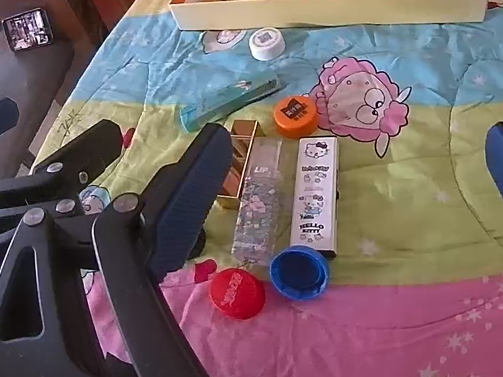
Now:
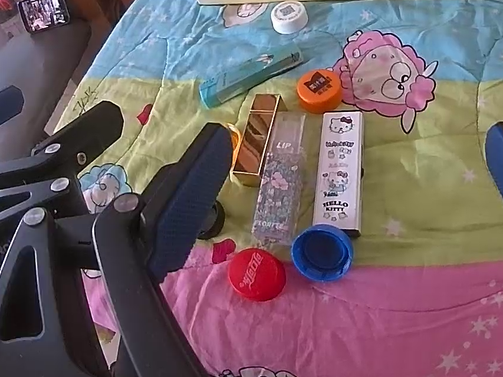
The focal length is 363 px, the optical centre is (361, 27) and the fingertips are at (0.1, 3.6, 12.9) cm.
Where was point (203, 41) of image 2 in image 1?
[184, 66]
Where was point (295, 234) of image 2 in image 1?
[273, 255]
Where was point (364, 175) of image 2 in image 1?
[339, 198]
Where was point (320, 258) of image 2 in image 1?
[297, 278]
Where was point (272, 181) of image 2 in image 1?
[250, 203]
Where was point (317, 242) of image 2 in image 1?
[294, 262]
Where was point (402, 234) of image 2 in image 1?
[376, 254]
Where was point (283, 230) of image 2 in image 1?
[262, 250]
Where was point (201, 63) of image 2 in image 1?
[182, 88]
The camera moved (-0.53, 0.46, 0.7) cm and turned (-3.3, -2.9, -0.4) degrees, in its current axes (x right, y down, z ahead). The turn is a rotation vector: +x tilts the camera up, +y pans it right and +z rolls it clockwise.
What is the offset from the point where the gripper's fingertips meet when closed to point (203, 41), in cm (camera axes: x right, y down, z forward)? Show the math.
Match in image 1: (184, 66)
Lens distortion: too large to triangulate
Depth: about 29.8 cm
Right of the camera: about -13.9 cm
Down from the camera: about 1.2 cm
Offset = (right, down, depth) - fingertips = (-13.9, 1.2, 29.8) - (0.1, 3.6, 12.9) = (-14.0, -2.4, 16.9) cm
Would closing now pinch that exact spot? no
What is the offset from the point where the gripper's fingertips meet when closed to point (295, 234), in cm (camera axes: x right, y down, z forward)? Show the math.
Match in image 1: (273, 255)
Lens distortion: too large to triangulate
Depth: about 16.9 cm
Right of the camera: about -3.5 cm
Down from the camera: about 11.1 cm
Offset = (right, down, depth) - fingertips = (-3.5, 11.1, 16.9) - (0.1, 3.6, 12.9) = (-3.6, 7.5, 4.0) cm
Would closing now pinch that exact spot? no
